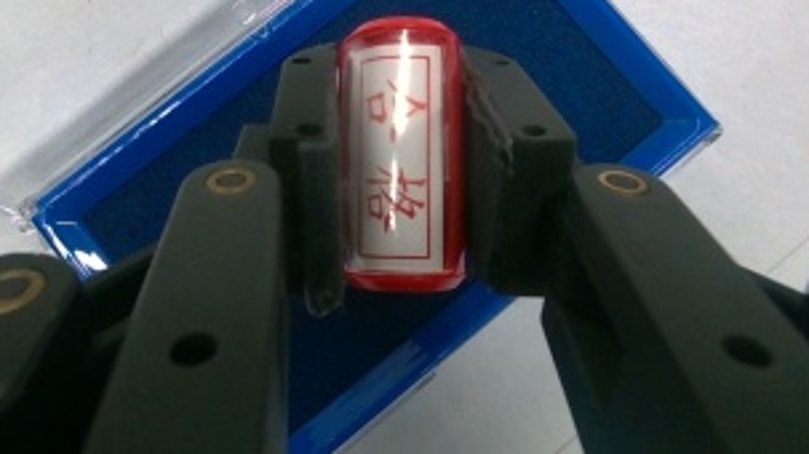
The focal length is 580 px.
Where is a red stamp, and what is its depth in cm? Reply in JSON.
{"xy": [399, 169], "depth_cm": 10.0}
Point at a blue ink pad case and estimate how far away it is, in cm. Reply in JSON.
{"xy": [575, 73], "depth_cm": 13.2}
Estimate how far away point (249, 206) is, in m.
0.075
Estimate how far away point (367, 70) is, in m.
0.102
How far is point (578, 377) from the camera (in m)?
0.076
